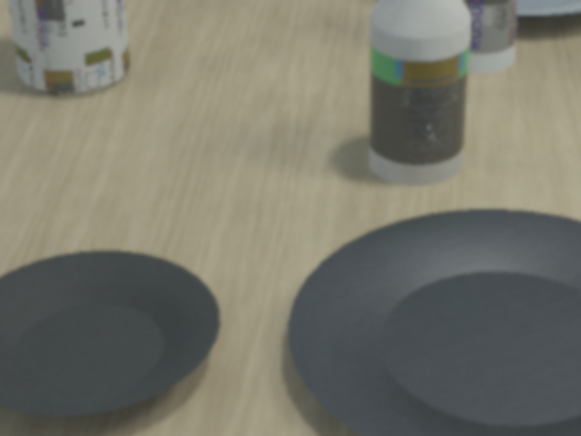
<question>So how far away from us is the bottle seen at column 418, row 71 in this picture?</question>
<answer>Approx. 81 centimeters</answer>
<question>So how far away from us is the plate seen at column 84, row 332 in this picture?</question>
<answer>Approx. 73 centimeters</answer>
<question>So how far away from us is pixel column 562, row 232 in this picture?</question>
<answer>Approx. 78 centimeters</answer>
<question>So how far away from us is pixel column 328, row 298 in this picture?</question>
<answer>Approx. 73 centimeters</answer>
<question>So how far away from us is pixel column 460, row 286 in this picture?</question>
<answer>Approx. 75 centimeters</answer>
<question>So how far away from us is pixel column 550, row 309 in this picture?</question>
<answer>Approx. 73 centimeters</answer>
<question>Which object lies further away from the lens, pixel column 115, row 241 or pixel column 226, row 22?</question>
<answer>Pixel column 226, row 22</answer>
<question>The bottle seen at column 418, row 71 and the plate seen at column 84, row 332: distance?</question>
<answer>Approx. 25 centimeters</answer>
